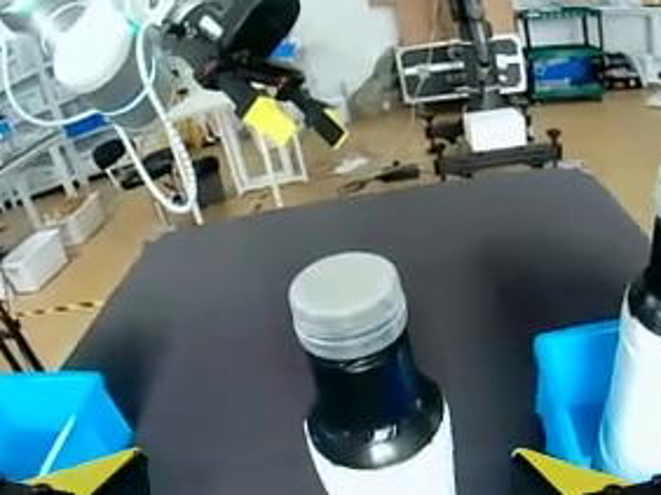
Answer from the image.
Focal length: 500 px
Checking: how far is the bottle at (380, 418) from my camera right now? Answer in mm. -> 184 millimeters.
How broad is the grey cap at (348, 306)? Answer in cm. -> 3.8 centimeters.
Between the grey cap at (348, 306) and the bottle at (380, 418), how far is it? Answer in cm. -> 5.0 centimeters.
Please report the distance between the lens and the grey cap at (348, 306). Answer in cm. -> 16.3 centimeters.
